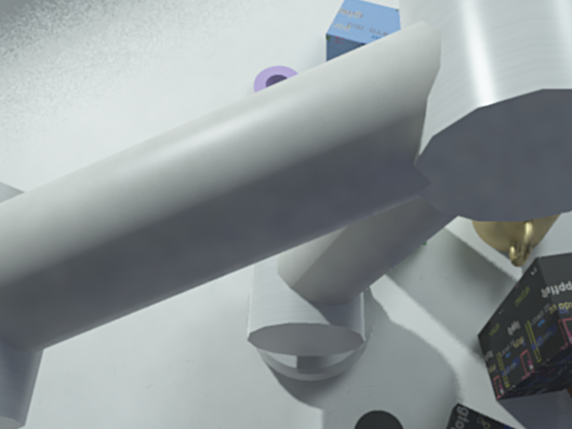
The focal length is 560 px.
Along the depth axis, the spot at pixel (258,380) lies beyond the box at (564,322) by eight inches.
The picture puts the spot at pixel (60,55) at a depth of thirty-three inches.
The distance between the lens and the spot at pixel (70,348) is twenty-four inches.
The real-world distance between the box at (564,322) and the spot at pixel (288,365) is approximately ten inches.
In this image, the depth of the spot at pixel (446,88) is roughly nine inches.
